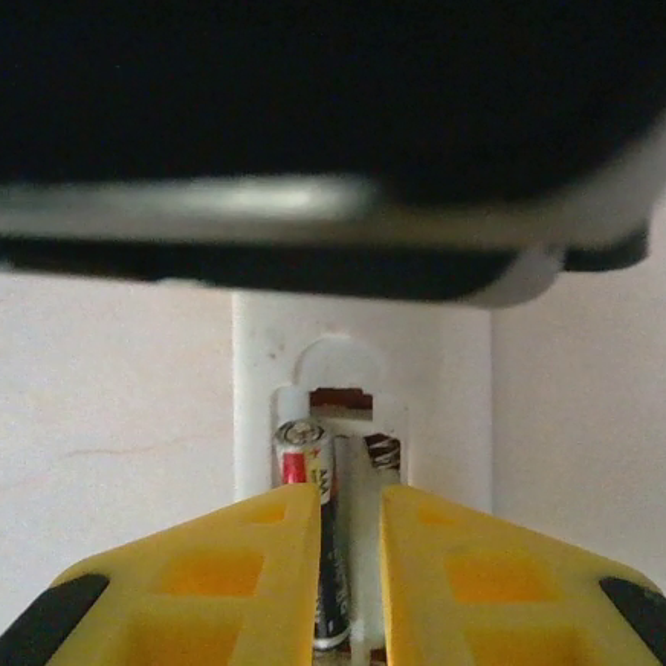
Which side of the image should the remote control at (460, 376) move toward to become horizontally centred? left
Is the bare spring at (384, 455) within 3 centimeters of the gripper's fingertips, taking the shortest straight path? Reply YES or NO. YES
